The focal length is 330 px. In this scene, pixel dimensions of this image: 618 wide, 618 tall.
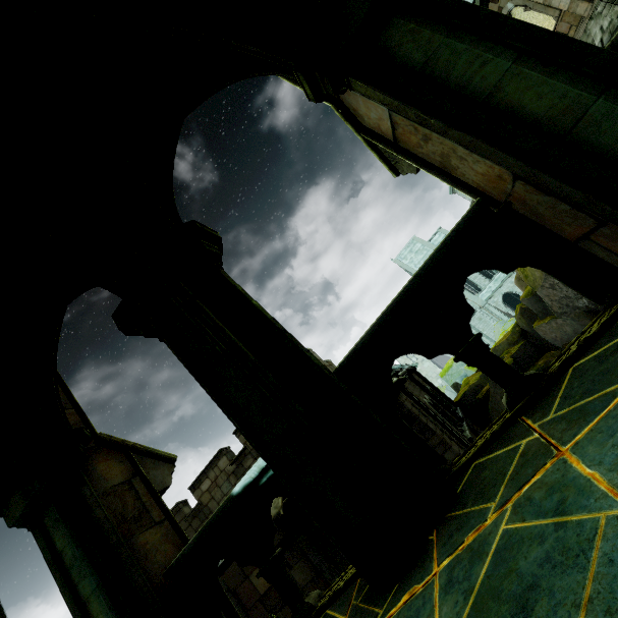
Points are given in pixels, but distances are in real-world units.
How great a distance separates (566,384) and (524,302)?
16.3 m

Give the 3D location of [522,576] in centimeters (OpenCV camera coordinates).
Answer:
(83, 104, 127)

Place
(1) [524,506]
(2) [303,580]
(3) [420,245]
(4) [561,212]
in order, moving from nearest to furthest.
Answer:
(1) [524,506]
(4) [561,212]
(2) [303,580]
(3) [420,245]

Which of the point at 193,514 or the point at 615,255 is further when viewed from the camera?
the point at 193,514

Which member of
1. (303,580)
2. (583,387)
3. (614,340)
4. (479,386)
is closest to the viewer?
(583,387)

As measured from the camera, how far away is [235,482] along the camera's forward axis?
14.2m

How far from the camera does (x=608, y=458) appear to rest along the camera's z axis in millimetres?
1375

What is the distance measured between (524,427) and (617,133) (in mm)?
2020

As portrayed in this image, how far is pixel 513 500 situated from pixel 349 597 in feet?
5.74

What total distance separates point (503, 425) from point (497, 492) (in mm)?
750

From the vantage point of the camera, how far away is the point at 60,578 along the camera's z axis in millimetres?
3461

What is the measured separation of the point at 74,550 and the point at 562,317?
1747 centimetres

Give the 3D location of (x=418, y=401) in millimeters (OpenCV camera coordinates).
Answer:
(4176, 3543, 12482)

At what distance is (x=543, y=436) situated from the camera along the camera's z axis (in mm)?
1979

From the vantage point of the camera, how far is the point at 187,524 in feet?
48.8

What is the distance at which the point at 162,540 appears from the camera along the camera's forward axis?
12.6 feet

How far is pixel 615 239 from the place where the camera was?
8.17ft

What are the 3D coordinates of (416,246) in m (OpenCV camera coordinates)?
(17.86, -10.31, 54.78)

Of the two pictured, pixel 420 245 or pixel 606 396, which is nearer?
pixel 606 396

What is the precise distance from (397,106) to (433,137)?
0.43 metres

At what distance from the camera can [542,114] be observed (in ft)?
7.66

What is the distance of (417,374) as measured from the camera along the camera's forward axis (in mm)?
19640

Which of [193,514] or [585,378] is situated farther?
[193,514]
